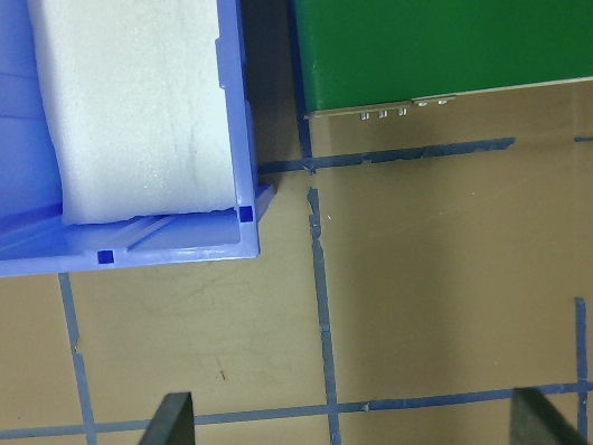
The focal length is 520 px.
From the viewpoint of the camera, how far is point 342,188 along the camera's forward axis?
18.51 inches

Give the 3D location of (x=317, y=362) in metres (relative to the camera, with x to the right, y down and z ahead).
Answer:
(0.020, 0.135, 0.500)

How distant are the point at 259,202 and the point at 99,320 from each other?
0.787 ft

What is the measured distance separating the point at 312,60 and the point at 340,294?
0.217m

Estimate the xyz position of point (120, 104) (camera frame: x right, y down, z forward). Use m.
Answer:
(-0.146, -0.098, 0.433)

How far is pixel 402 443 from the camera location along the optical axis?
1.675ft

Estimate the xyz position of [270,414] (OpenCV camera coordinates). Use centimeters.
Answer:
(-2.6, 18.8, 51.1)

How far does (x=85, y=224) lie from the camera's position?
1.480ft

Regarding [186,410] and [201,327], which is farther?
[201,327]

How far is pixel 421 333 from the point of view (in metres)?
0.491

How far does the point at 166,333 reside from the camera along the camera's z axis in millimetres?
501

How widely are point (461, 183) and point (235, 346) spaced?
26.0cm

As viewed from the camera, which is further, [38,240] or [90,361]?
[90,361]

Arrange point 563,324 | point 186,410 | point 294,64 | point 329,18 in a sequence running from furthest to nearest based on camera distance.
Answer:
point 563,324 > point 294,64 > point 329,18 > point 186,410

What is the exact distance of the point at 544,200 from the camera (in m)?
0.466

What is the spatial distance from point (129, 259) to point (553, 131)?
371 mm

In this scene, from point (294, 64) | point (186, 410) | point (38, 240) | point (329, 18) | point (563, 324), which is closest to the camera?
point (186, 410)

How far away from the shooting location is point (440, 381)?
1.635 feet

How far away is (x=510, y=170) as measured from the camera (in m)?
0.462

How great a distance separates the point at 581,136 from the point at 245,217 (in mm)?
318

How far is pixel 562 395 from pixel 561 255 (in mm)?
139

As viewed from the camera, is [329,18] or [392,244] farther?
[392,244]

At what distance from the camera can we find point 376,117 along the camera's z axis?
0.458m
